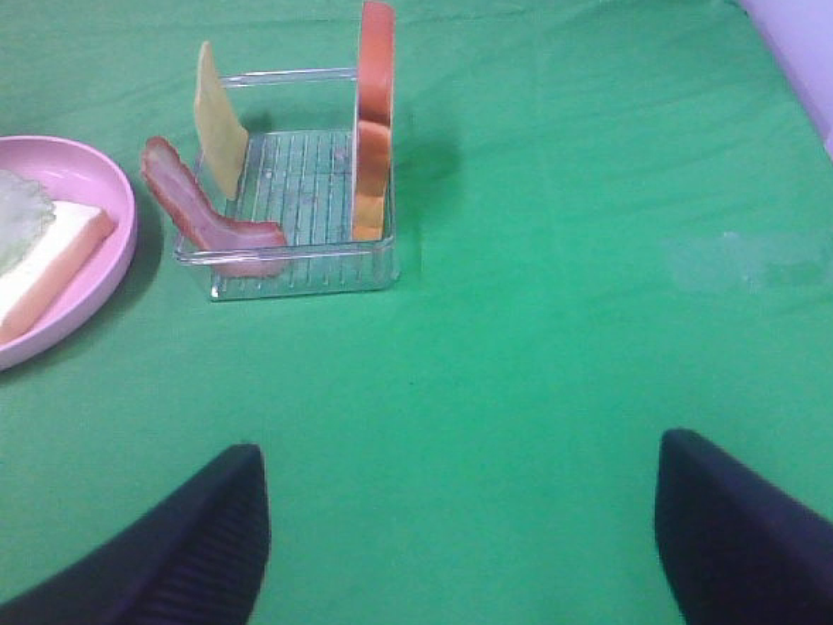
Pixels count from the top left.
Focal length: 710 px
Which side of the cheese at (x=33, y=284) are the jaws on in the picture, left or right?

right

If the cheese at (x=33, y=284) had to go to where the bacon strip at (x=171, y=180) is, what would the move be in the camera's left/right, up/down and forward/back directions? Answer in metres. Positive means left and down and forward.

(-0.089, -0.062, -0.013)

